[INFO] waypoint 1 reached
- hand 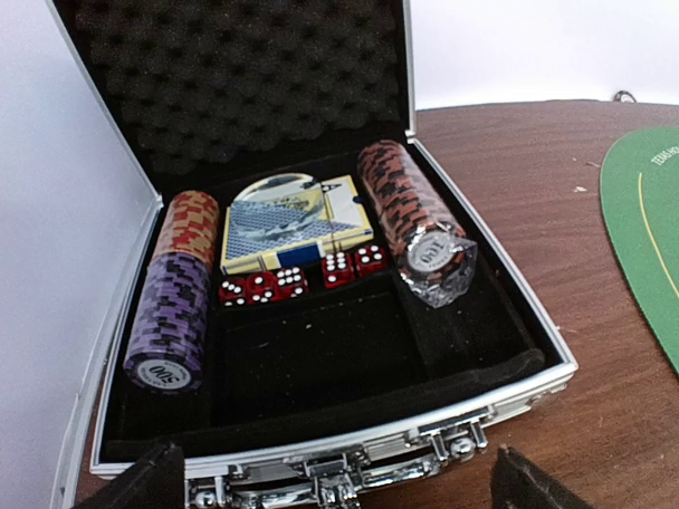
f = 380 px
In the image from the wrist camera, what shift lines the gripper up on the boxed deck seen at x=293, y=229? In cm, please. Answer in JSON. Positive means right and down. {"right_cm": -2.6, "down_cm": -2.1}
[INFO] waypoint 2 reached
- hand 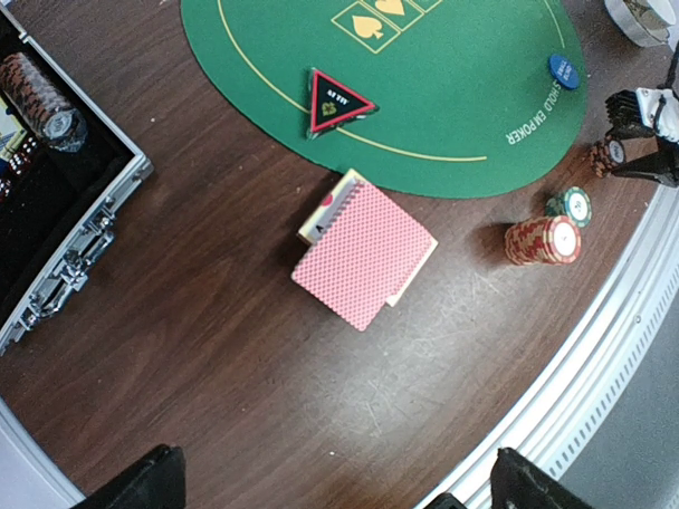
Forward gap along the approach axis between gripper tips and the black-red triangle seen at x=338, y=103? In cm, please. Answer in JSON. {"value_cm": 25.7}
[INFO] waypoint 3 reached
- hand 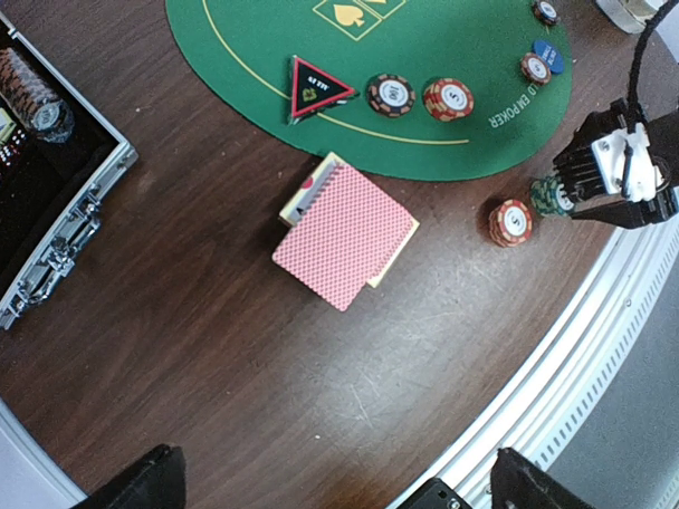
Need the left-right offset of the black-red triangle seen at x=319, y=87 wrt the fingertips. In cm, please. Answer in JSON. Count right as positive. {"right_cm": -1.3}
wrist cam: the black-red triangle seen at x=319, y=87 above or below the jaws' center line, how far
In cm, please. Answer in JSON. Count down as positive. {"down_cm": -11.5}
